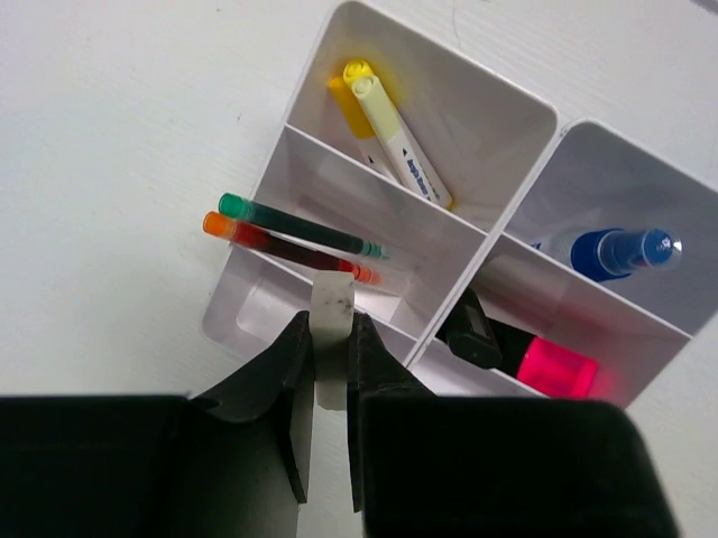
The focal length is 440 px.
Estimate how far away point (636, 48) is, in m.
0.313
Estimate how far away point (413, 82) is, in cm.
18.9
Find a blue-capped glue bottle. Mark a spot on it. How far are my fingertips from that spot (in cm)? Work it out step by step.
Where the fingertips would meet: at (334, 322), depth ≈ 14.9 cm
Blue-capped glue bottle: at (611, 252), depth ≈ 18.0 cm
Ahead = object depth − fingertip depth = 18.0 − 14.9 = 3.1 cm
Right of the fingertips ≈ 11.3 cm
Down from the fingertips ≈ -2.5 cm
Straight-line distance = √(ahead² + right² + down²) = √(3.1² + 11.3² + (-2.5)²) = 12.0 cm
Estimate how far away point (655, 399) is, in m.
0.297
